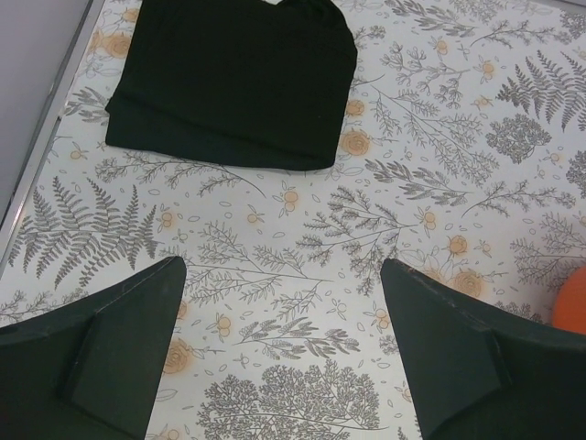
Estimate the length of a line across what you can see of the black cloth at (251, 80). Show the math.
Physical span ≈ 22.4 cm
Opposite edges: (122, 71), (350, 88)
Apparent span = √((350 - 122)² + (88 - 71)²) = 229 px
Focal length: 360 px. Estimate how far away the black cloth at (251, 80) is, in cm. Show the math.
Distance from the camera = focal length × physical span / apparent span = 360 × 22.4 / 229 = 35.2 cm
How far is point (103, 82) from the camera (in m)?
0.35
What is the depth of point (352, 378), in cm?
31.6
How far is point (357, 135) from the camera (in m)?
0.37
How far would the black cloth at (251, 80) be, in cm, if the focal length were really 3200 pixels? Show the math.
Distance from the camera = focal length × physical span / apparent span = 3200 × 22.4 / 229 = 313.0 cm
